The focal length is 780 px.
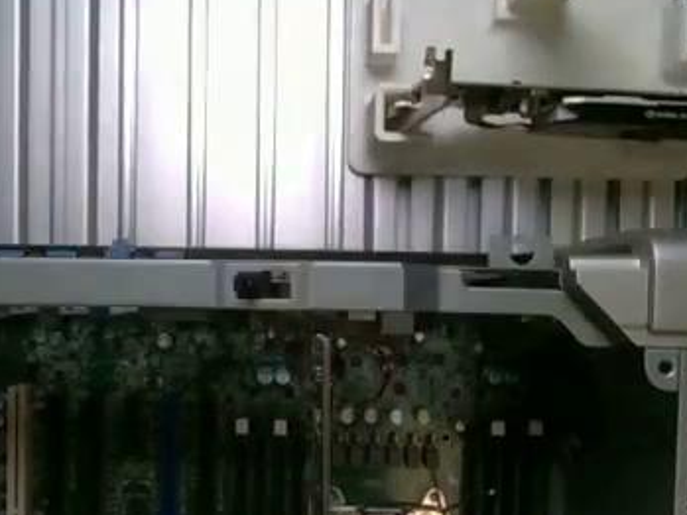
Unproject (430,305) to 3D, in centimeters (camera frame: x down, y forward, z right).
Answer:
(1.8, 29.1, 3.1)

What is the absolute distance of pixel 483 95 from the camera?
38.6 centimetres

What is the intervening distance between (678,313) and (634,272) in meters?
0.02

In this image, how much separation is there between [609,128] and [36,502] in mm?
357

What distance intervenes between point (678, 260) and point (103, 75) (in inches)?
12.42

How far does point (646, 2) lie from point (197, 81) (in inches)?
10.09

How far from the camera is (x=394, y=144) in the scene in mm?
442

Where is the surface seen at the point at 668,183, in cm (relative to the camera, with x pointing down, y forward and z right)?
(-4.1, 47.3, 18.7)

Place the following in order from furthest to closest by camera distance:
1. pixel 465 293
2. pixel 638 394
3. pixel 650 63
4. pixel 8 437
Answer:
pixel 650 63 → pixel 8 437 → pixel 638 394 → pixel 465 293

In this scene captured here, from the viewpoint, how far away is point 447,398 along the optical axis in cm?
43.1

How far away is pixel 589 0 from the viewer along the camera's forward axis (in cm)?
46.2

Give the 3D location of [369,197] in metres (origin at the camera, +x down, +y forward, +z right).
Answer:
(-0.034, 0.454, 0.014)

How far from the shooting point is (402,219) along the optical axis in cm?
45.5

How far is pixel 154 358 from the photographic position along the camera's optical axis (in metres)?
0.42

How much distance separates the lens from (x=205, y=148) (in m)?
0.45

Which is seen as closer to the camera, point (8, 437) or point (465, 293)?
point (465, 293)

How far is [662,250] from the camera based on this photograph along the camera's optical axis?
289mm

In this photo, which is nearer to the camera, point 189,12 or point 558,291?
point 558,291

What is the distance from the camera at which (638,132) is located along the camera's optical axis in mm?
407

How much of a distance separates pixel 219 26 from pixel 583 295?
0.27 metres

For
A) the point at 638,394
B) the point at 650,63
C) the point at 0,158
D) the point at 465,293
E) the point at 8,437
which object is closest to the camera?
the point at 465,293

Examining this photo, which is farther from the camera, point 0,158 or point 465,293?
point 0,158

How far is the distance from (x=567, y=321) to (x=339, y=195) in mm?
186
